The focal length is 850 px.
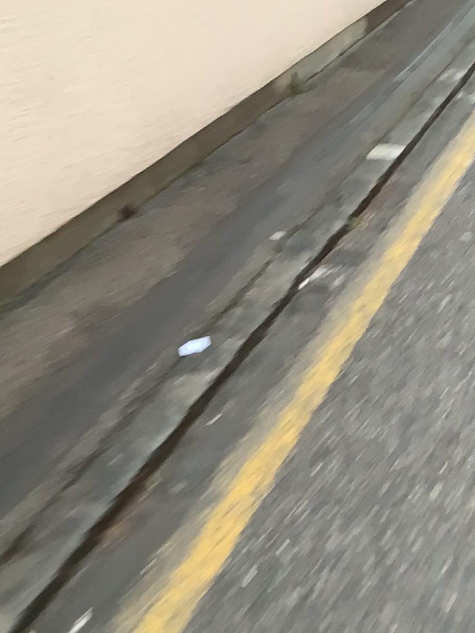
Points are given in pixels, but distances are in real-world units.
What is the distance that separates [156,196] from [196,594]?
1.87 meters

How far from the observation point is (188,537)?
174cm

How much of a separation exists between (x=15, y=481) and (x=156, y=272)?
957 millimetres

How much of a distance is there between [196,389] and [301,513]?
0.50 metres

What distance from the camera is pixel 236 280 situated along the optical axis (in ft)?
8.59

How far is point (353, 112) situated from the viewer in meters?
3.96

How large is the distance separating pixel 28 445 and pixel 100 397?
0.22m

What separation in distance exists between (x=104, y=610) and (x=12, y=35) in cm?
159

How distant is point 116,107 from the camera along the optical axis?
9.50 feet

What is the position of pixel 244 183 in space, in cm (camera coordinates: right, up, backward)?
(3, 50, -324)

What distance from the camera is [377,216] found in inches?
118

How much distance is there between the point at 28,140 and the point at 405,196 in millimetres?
1393

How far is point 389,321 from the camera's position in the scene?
7.78ft

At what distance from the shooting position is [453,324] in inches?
90.7

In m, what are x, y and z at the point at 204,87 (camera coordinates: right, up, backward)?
(-0.13, 0.93, -3.45)

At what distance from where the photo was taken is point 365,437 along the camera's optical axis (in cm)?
194

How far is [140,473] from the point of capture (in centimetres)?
192

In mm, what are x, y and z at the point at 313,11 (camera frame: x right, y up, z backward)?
(396, 1594, -4403)
